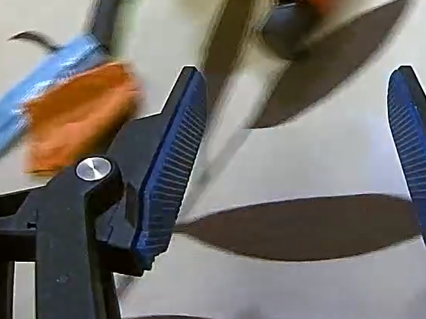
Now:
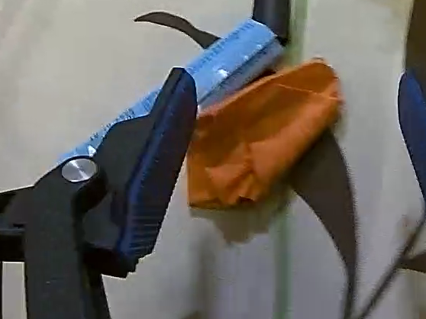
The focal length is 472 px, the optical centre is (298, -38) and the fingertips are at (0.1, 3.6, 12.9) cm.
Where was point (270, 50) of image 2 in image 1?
[93, 56]
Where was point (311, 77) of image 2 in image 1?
[113, 75]
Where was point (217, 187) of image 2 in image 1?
[41, 157]
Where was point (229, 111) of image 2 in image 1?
[48, 101]
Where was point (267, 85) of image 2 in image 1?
[78, 81]
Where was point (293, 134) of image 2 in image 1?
[96, 117]
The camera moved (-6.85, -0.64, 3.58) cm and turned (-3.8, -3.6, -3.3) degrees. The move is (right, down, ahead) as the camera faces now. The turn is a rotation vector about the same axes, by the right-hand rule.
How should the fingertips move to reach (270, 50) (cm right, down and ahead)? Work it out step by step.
Same point in image 1: (93, 56)
Lens distortion: too large to triangulate
Depth ~ 15.5 cm
Right of the camera = (x - centre x) * depth / focal length = (270 - 298) * 15.5 / 472 = -0.9 cm
Down from the camera = (y - centre y) * depth / focal length = (50 - (-38)) * 15.5 / 472 = 2.9 cm
From the fingertips = (right, down, depth) - fingertips = (-0.9, 2.9, 15.5) - (0.1, 3.6, 12.9) = (-1.0, -0.7, 2.6) cm
Between the fingers? no
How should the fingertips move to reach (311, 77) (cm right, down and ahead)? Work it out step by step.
Same point in image 1: (113, 75)
Lens distortion: too large to triangulate
Depth ~ 14.5 cm
Right of the camera = (x - centre x) * depth / focal length = (311 - 298) * 14.5 / 472 = 0.4 cm
Down from the camera = (y - centre y) * depth / focal length = (77 - (-38)) * 14.5 / 472 = 3.5 cm
From the fingertips = (right, down, depth) - fingertips = (0.4, 3.5, 14.5) - (0.1, 3.6, 12.9) = (0.3, -0.1, 1.6) cm
Between the fingers? no
